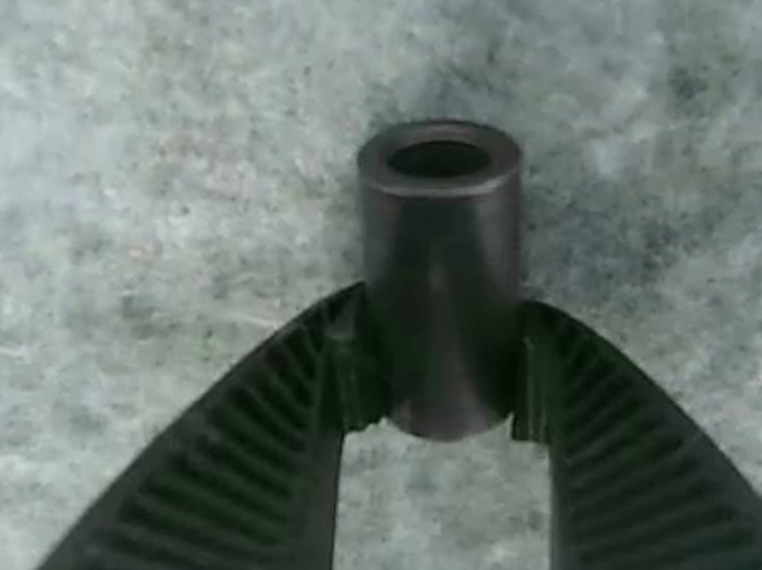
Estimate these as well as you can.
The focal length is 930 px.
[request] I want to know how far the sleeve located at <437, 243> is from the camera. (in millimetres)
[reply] Around 103 millimetres.
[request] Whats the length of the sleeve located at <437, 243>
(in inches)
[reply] That's around 1.6 inches.
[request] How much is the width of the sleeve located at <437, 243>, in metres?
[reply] Just about 0.019 metres.
